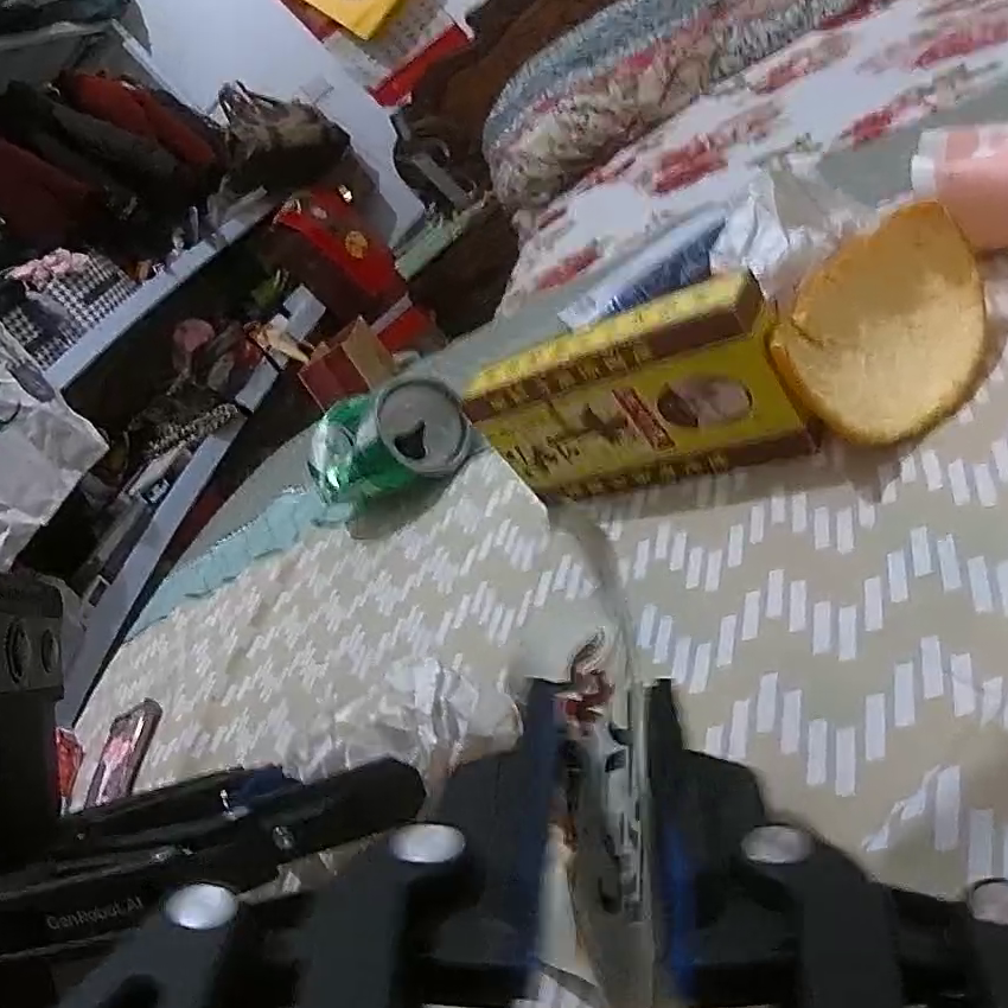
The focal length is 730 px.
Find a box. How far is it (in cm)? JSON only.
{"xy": [664, 390], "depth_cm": 22.6}
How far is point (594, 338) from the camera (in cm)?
23.4
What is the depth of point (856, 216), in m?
0.229
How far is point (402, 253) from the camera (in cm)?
200.6
